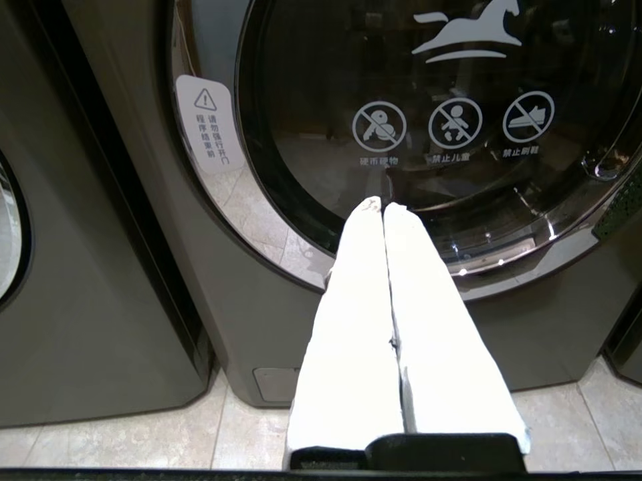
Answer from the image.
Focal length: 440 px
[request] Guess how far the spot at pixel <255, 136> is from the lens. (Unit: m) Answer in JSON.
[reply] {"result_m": 0.430}
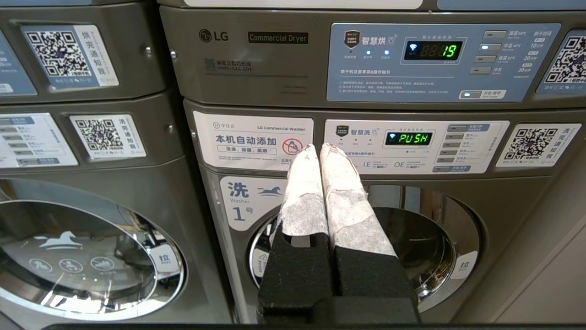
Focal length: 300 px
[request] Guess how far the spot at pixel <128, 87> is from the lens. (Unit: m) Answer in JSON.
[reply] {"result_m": 0.453}
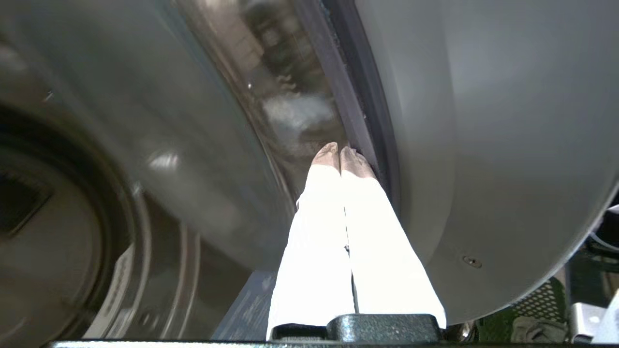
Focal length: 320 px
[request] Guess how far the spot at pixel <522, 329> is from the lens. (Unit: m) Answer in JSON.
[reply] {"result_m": 1.363}
